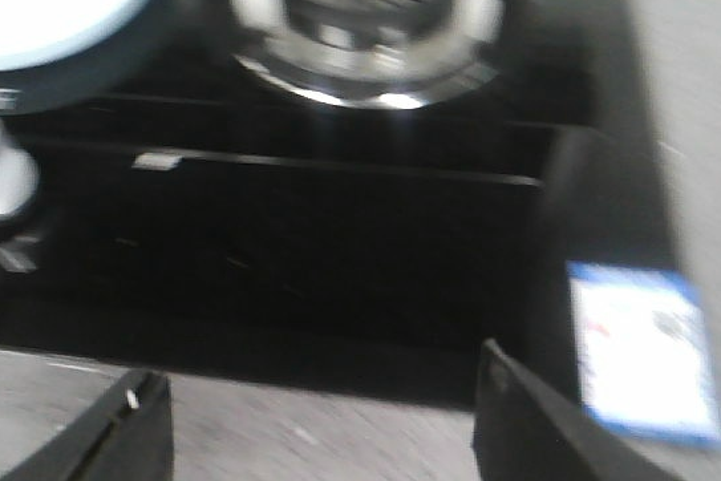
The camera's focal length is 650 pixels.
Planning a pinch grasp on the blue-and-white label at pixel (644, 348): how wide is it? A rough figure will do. ~5 centimetres.
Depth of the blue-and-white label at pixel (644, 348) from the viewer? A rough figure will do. ~27 centimetres.
